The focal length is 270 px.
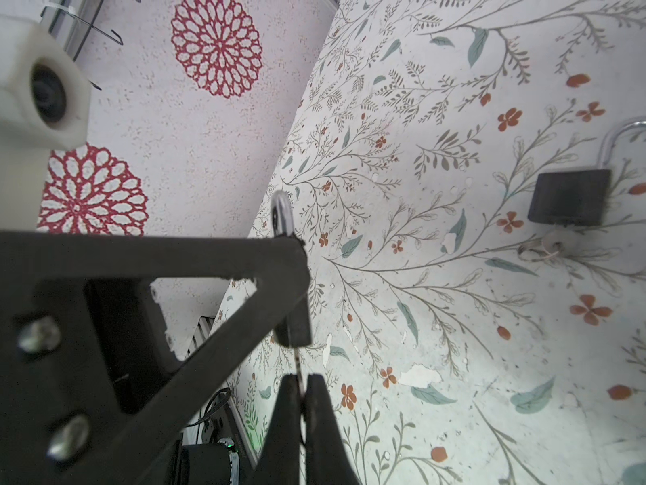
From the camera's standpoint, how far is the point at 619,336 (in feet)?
0.47

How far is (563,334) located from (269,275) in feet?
0.56

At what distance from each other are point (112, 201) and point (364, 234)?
0.45 meters

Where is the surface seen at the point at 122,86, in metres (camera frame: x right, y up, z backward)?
(-0.337, 0.245, -0.426)

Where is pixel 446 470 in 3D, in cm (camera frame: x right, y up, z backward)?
(7.7, -13.4, -17.9)

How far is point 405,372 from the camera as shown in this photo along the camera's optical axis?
216 millimetres

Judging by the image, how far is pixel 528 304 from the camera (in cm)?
17.4

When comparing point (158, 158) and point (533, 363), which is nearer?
point (533, 363)

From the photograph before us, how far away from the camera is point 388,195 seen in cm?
28.3

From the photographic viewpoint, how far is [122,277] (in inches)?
2.45

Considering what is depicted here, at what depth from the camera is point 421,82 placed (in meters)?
0.30

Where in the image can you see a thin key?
(297, 362)

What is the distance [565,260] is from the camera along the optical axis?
0.17 meters

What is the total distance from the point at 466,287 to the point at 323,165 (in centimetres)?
25.8

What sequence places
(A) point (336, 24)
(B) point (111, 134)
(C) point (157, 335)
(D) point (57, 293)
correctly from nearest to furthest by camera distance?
(D) point (57, 293), (C) point (157, 335), (B) point (111, 134), (A) point (336, 24)

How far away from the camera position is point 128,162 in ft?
1.49

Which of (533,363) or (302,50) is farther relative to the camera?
(302,50)

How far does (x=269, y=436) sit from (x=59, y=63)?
13.2cm
